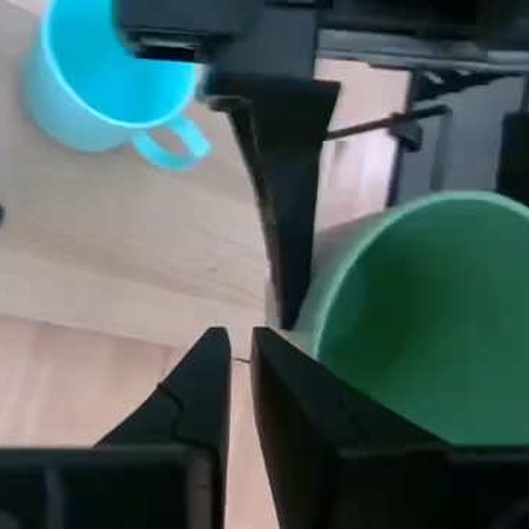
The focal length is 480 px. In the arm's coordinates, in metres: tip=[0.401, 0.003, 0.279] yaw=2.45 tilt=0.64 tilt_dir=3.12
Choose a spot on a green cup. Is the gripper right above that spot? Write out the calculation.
Green cup: pixel (447, 321)
Going straight down, the gripper lands at: (34, 309)
Error right in the image ≈ 0.090 m
Error up in the image ≈ 0.003 m
Image right, in the arm's axes = (cos(yaw), sin(yaw)) = (cos(2.45), sin(2.45)) = (-0.770, 0.638)
Image up, in the arm's axes = (-sin(yaw), cos(yaw)) = (-0.638, -0.770)
Move = error right * image right + error up * image up = 0.090 * (-0.770, 0.638) + 0.003 * (-0.638, -0.770) = (-0.071, 0.055) m
Goal = tip + move = (0.401, 0.003) + (-0.071, 0.055) = (0.330, 0.058) m
Distance to move = sqrt((-0.071)^2 + 0.055^2) = 0.090 m
Lined up (within 0.02 m)? 0.090 >= 0.02, so no
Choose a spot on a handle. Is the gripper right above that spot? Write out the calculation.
Handle: pixel (169, 160)
Going straight down, the gripper lands at: (34, 309)
Error right in the image ≈ 0.082 m
Error up in the image ≈ 0.100 m
Image right, in the arm's axes = (cos(yaw), sin(yaw)) = (cos(2.45), sin(2.45)) = (-0.770, 0.638)
Image up, in the arm's axes = (-sin(yaw), cos(yaw)) = (-0.638, -0.770)
Move = error right * image right + error up * image up = 0.082 * (-0.770, 0.638) + 0.100 * (-0.638, -0.770) = (-0.127, -0.025) m
Goal = tip + move = (0.401, 0.003) + (-0.127, -0.025) = (0.274, -0.022) m
Distance to move = sqrt((-0.127)^2 + (-0.025)^2) = 0.129 m
Lined up (within 0.02 m)? 0.129 >= 0.02, so no
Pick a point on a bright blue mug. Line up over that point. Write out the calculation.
Bright blue mug: pixel (103, 94)
Going straight down, the gripper lands at: (34, 309)
Error right in the image ≈ 0.042 m
Error up in the image ≈ 0.148 m
Image right, in the arm's axes = (cos(yaw), sin(yaw)) = (cos(2.45), sin(2.45)) = (-0.770, 0.638)
Image up, in the arm's axes = (-sin(yaw), cos(yaw)) = (-0.638, -0.770)
Move = error right * image right + error up * image up = 0.042 * (-0.770, 0.638) + 0.148 * (-0.638, -0.770) = (-0.127, -0.087) m
Goal = tip + move = (0.401, 0.003) + (-0.127, -0.087) = (0.274, -0.084) m
Distance to move = sqrt((-0.127)^2 + (-0.087)^2) = 0.154 m
Lined up to begin with (within 0.02 m)? 0.154 >= 0.02, so no
